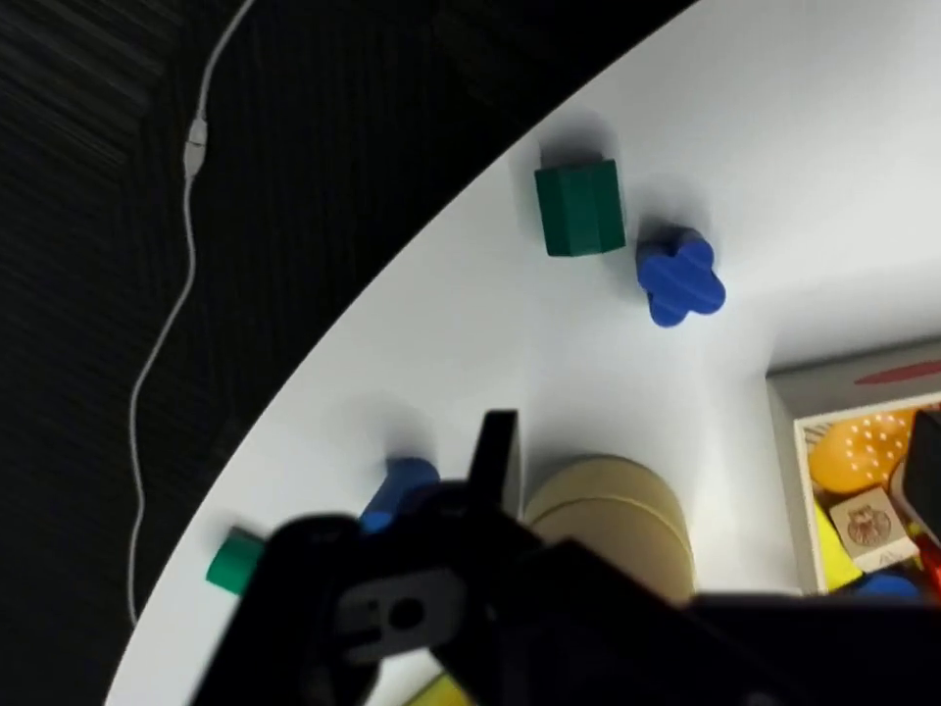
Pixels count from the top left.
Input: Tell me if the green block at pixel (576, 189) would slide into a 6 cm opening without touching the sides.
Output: Yes.
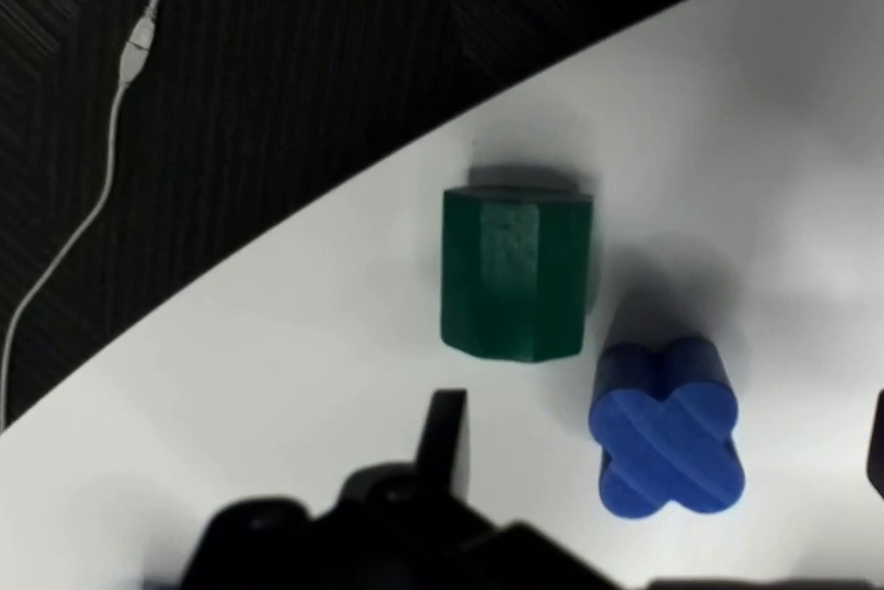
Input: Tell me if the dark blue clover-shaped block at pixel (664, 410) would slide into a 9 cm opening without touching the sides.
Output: Yes.
